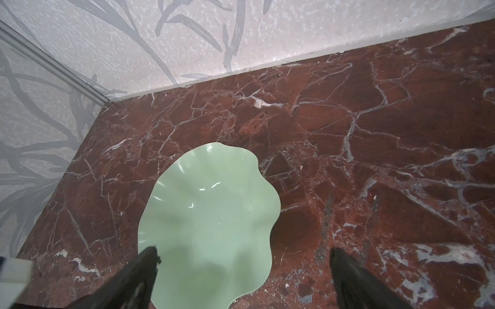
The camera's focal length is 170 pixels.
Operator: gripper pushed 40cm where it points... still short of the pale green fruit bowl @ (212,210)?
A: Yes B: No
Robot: B
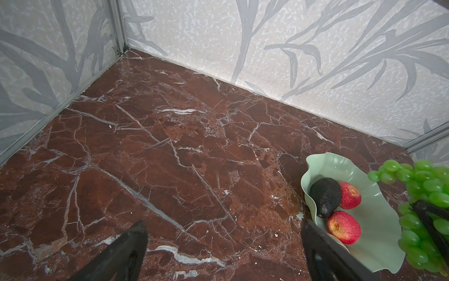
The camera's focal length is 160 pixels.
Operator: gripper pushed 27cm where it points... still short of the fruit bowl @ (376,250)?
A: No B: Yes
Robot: A
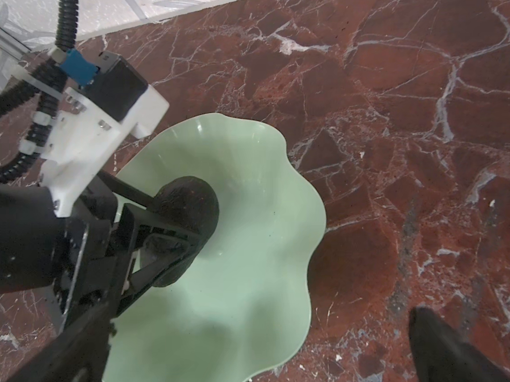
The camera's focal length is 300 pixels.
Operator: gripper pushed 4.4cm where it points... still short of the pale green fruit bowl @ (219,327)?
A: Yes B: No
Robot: A
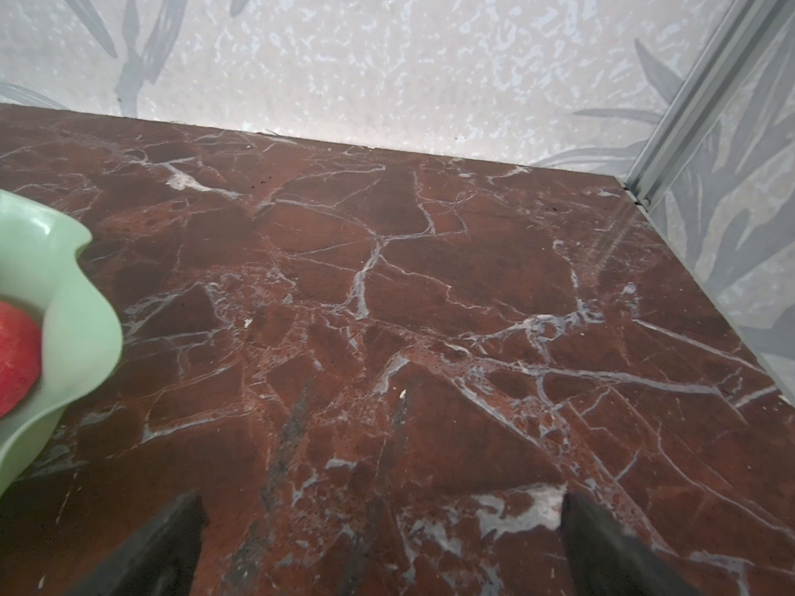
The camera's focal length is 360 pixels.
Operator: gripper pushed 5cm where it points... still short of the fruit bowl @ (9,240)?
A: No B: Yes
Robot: B
